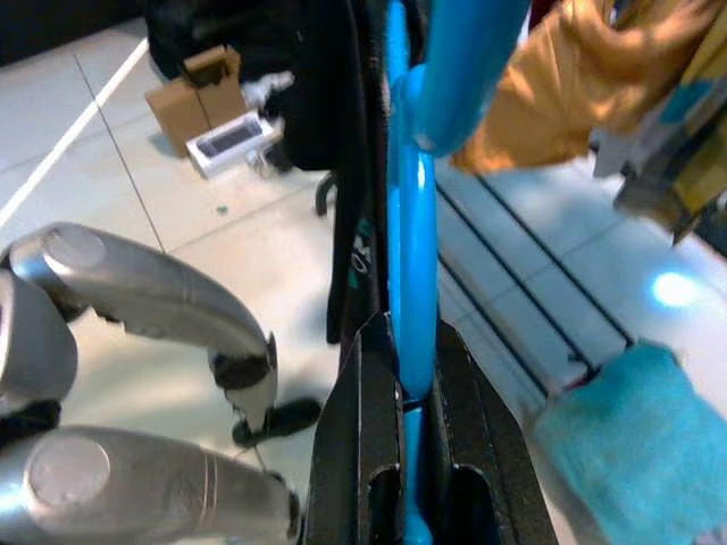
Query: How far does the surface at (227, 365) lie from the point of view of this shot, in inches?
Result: About 26 in.
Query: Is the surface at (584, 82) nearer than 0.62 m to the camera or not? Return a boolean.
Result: True
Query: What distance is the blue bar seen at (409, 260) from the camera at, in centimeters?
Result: Roughly 7 cm from the viewpoint.
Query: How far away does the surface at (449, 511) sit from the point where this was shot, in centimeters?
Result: It's about 7 cm away.
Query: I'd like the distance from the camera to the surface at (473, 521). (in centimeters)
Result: 6 cm or so.
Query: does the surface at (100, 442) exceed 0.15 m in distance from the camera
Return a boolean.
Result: True
